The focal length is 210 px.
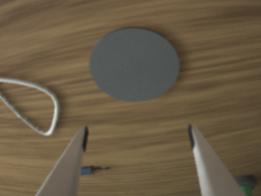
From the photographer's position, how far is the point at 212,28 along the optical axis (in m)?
0.167

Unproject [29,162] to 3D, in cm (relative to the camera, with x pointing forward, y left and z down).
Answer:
(36.2, 19.3, 12.8)

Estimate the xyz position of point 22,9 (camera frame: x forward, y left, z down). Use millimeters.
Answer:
(159, 98, -77)

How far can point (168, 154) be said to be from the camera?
30.9 centimetres

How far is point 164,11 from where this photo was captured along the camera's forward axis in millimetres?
159

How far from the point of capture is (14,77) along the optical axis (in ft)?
0.705

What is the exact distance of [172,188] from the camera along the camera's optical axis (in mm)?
409

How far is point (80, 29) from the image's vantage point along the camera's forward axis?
17.3 centimetres

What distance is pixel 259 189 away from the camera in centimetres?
46.1

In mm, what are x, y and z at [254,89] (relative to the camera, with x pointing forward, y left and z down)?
(214, -143, -7)

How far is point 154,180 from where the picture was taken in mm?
378

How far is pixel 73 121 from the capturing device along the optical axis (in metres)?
0.262
